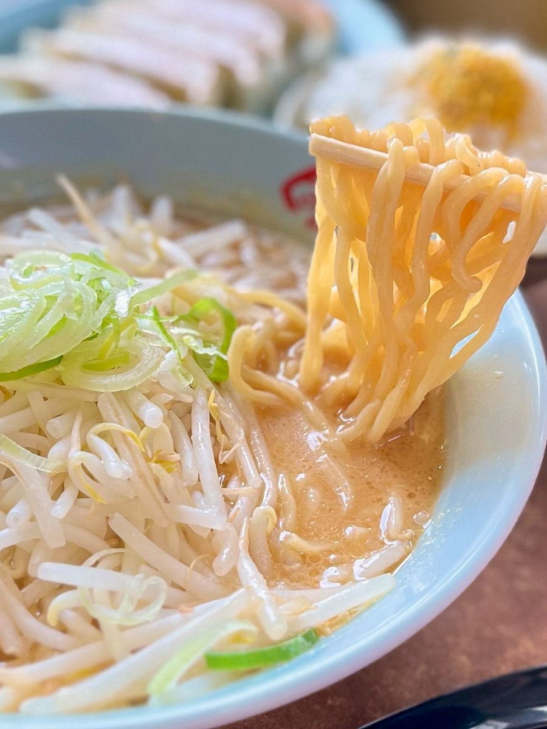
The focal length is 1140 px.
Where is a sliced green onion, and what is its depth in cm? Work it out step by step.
Position in the image: (262, 653)
Opposite edges: (208, 666), (318, 638)
Apparent size = √((318 - 208)² + (666 - 638)²) = 114 px
Real size ≈ 3.2 cm
Distance = focal length · real size / apparent size = 1140 · 3.2 / 114 = 32.0 cm
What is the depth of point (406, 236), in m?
0.369
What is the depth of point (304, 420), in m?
0.403
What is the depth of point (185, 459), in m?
0.368
